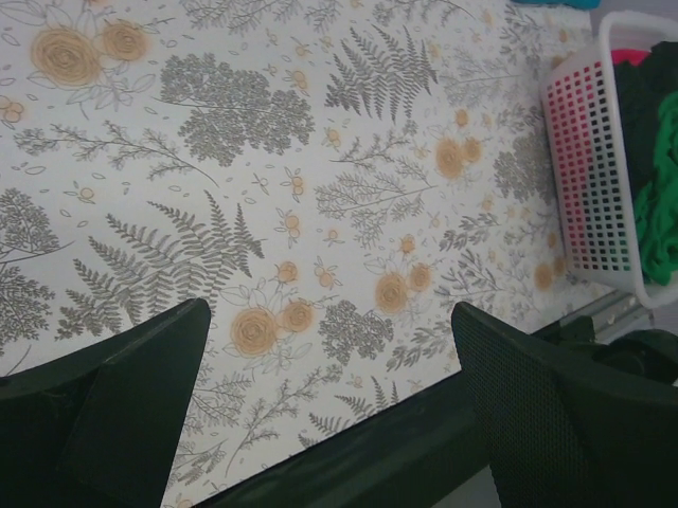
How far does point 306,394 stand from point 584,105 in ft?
1.508

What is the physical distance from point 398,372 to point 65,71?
14.73 inches

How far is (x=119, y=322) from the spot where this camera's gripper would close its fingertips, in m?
0.206

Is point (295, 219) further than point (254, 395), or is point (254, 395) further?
point (295, 219)

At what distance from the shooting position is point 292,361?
358 mm

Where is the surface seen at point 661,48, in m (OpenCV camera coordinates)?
(0.436, -0.277, 0.543)

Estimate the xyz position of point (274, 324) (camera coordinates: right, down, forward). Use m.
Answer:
(-0.047, 0.056, 0.351)

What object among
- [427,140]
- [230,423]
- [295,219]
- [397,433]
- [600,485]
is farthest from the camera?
[427,140]

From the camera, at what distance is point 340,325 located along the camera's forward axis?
38.5 centimetres

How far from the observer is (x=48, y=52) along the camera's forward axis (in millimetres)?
274

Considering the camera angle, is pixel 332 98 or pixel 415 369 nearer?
pixel 332 98

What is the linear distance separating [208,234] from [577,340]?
533mm

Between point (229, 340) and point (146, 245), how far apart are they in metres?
0.097

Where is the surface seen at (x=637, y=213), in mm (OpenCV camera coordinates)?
(364, -53, 487)

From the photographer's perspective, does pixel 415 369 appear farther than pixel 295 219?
Yes

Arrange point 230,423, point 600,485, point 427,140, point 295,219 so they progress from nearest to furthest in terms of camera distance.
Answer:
1. point 600,485
2. point 230,423
3. point 295,219
4. point 427,140

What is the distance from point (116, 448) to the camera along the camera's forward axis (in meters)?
0.087

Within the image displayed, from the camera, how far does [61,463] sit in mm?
71

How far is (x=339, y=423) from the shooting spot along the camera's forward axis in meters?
0.380

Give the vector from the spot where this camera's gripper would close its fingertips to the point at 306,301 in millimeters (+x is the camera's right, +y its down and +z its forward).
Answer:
(-20, 20, 218)

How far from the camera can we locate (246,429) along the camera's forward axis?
33.5cm

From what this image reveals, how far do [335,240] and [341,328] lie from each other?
0.081 meters

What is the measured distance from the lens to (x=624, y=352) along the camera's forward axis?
0.449 meters

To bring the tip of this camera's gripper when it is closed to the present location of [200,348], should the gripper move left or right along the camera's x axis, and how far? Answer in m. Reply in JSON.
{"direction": "left", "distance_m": 0.043}

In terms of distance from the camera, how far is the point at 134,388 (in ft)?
0.312

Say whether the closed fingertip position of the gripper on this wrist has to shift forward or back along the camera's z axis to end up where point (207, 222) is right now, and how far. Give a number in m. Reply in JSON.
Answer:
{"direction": "forward", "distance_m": 0.175}

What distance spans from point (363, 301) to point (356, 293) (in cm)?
1.1
